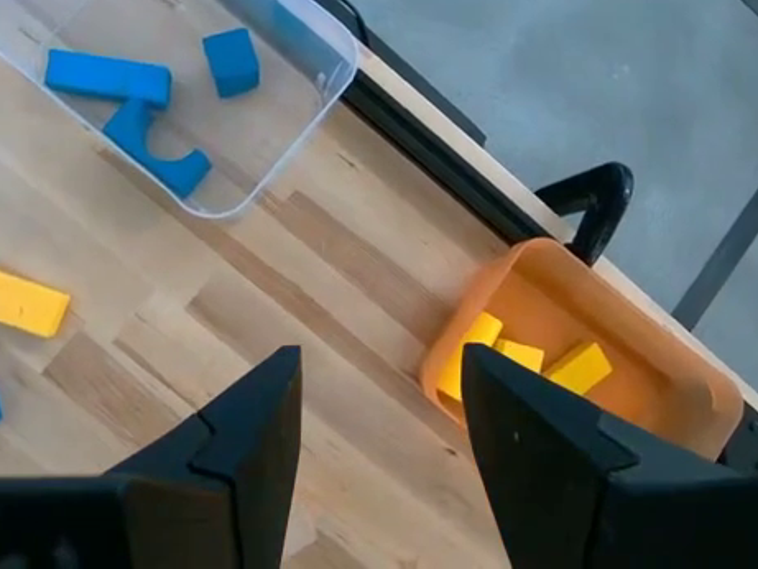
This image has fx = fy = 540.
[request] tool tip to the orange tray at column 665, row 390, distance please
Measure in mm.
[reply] 386
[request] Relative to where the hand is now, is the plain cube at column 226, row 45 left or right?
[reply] left
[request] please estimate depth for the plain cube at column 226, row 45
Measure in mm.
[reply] 345
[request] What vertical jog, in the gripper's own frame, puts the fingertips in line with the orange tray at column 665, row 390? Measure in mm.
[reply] down by 169
